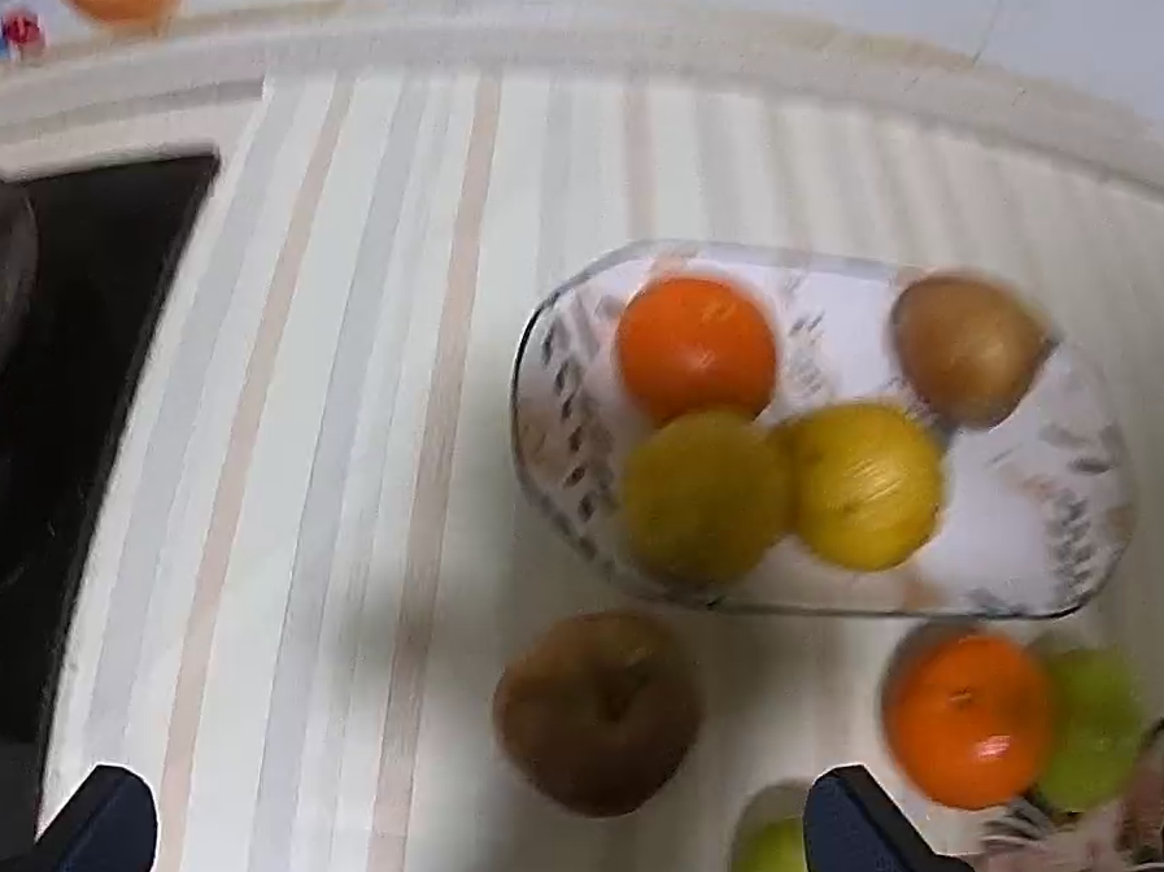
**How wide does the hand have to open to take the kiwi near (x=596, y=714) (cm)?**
My estimate is 6.1 cm.

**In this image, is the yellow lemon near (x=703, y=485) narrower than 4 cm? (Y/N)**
N

